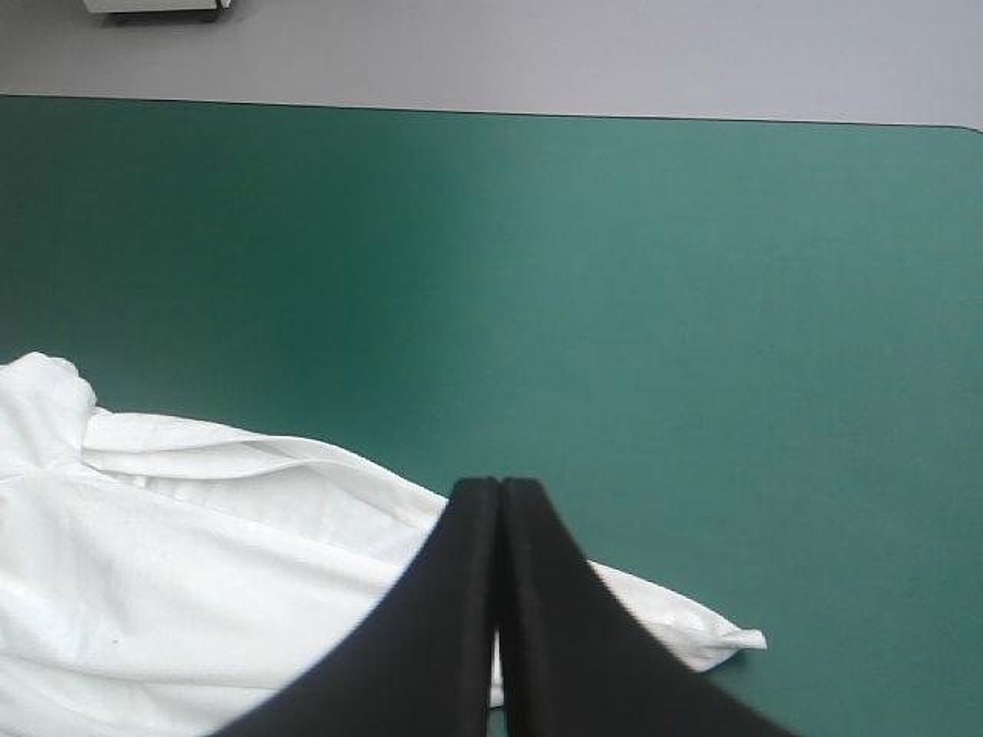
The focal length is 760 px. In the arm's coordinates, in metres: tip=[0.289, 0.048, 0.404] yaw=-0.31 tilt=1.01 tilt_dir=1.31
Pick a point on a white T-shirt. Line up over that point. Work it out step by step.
White T-shirt: pixel (200, 568)
Going straight down, the gripper lands: below the picture
Error right in the picture ≈ -0.190 m
Error up in the picture ≈ 0.109 m
Picture right, in the arm's axes = (cos(yaw), sin(yaw)) = (cos(-0.31), sin(-0.31)) = (0.952, -0.305)
Picture up, in the arm's axes = (-sin(yaw), cos(yaw)) = (0.305, 0.952)
Move = error right · picture right + error up · picture up = -0.190 · (0.952, -0.305) + 0.109 · (0.305, 0.952) = (-0.148, 0.162) m
Goal = tip + move = (0.289, 0.048) + (-0.148, 0.162) = (0.141, 0.210) m
Distance to move = √((-0.148)² + 0.162²) = 0.219 m
Lined up already (within 0.02 m)? 0.219 ≥ 0.02, so no
